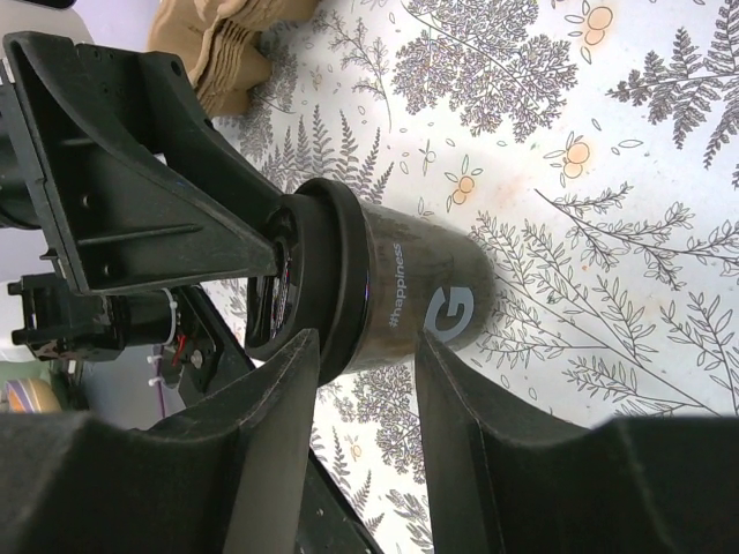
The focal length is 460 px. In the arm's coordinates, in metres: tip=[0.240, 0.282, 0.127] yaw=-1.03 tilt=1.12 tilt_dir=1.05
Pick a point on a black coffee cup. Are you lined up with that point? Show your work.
Black coffee cup: pixel (371, 274)
Going straight down, the gripper lands at: (526, 325)
Error right in the image: about -0.009 m
Error up in the image: about 0.022 m
Image right, in the arm's axes = (cos(yaw), sin(yaw)) = (cos(-1.03), sin(-1.03)) = (0.515, -0.857)
Image up, in the arm's axes = (-sin(yaw), cos(yaw)) = (0.857, 0.515)
Move = error right * image right + error up * image up = -0.009 * (0.515, -0.857) + 0.022 * (0.857, 0.515) = (0.014, 0.019) m
Goal = tip + move = (0.240, 0.282) + (0.014, 0.019) = (0.254, 0.301) m
Length of the move = sqrt(0.014^2 + 0.019^2) = 0.024 m
Lined up (within 0.02 m)? 0.024 >= 0.02, so no
